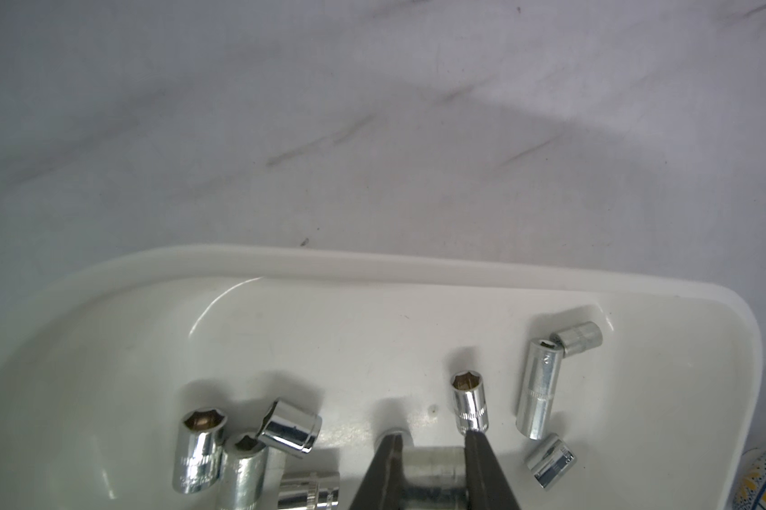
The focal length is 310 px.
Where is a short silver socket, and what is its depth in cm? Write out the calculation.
Position in the image: (290, 431)
Endpoints: (264, 417), (315, 440)
Size in pixels = sqrt((315 - 264)^2 + (440 - 417)^2) = 56 px
Physical size ≈ 2.3 cm
Depth = focal length * physical size / size in pixels = 310 * 2.3 / 56 = 12.7 cm
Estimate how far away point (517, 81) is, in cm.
13.5
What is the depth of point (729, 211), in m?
0.190
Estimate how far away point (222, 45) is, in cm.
10.3
